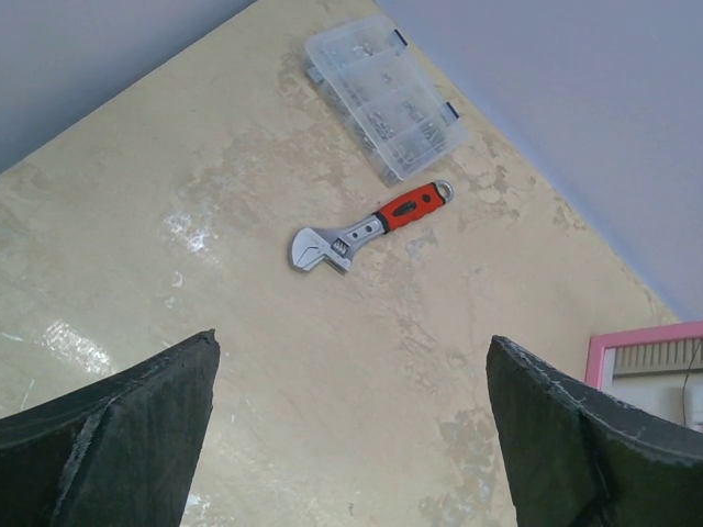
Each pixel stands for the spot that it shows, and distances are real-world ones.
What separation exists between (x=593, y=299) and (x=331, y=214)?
0.439 meters

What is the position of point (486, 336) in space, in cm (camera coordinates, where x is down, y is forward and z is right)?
(9.2, 58.4, 16.9)

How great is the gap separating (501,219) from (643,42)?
271 millimetres

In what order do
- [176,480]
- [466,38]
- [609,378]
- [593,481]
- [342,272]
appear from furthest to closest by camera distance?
[466,38] → [609,378] → [342,272] → [176,480] → [593,481]

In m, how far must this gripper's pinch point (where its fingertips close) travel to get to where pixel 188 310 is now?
0.334

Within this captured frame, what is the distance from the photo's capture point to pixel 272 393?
0.453 metres

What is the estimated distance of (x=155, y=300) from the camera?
436 mm

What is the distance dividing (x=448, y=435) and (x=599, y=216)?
1.502 feet

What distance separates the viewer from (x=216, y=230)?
1.574ft

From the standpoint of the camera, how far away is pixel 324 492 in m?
0.445

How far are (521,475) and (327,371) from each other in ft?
1.257

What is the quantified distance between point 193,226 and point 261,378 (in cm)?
16.2

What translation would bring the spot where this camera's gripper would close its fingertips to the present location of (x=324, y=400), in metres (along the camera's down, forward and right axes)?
(0.111, 0.324, -0.027)

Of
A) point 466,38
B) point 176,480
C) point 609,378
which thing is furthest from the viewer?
point 466,38

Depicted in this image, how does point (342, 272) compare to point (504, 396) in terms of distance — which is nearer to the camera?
point (504, 396)

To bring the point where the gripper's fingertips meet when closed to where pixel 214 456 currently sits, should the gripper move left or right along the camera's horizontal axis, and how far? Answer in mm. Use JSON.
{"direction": "left", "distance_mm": 120}

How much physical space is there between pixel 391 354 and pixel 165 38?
0.414m

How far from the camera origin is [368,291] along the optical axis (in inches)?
20.91

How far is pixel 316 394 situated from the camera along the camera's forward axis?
470 mm

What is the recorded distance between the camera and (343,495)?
0.452 meters

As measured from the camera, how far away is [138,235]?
446mm

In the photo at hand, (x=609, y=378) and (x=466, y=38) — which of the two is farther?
(x=466, y=38)

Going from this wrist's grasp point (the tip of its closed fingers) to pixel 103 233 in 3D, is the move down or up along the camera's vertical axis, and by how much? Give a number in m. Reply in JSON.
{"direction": "up", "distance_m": 0.053}

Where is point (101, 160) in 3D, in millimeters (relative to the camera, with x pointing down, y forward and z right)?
(-96, 452, -233)

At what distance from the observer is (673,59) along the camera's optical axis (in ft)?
1.762

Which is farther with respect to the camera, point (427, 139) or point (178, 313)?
point (427, 139)

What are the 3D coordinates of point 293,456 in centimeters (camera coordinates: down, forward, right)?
(18.1, 44.4, -5.4)
